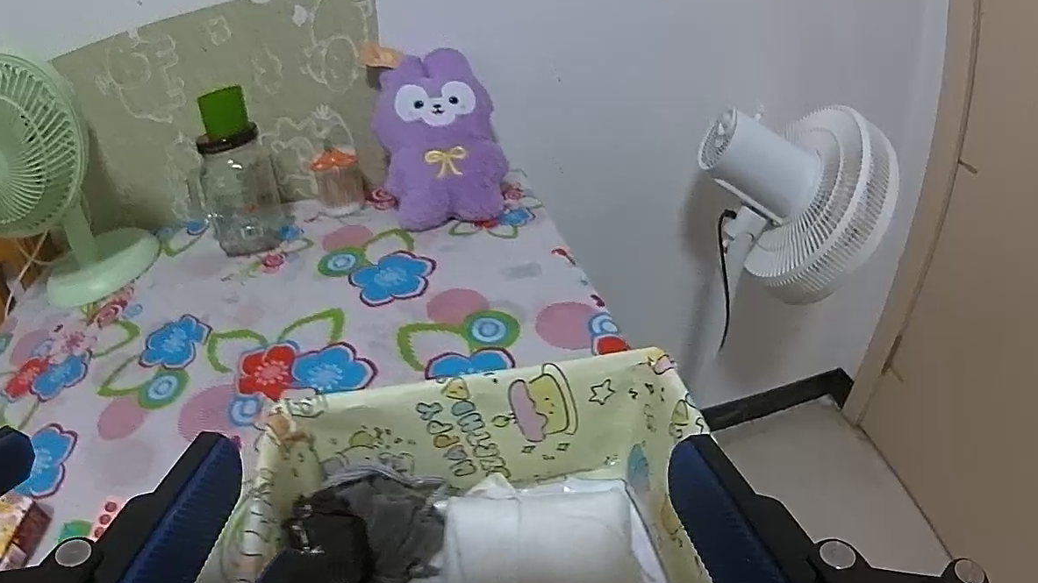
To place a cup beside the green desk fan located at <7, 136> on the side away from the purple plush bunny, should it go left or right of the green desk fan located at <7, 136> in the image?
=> Left
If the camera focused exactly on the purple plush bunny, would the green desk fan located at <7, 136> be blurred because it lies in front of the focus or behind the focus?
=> In front of the focus
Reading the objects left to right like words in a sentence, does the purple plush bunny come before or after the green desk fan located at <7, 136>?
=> After
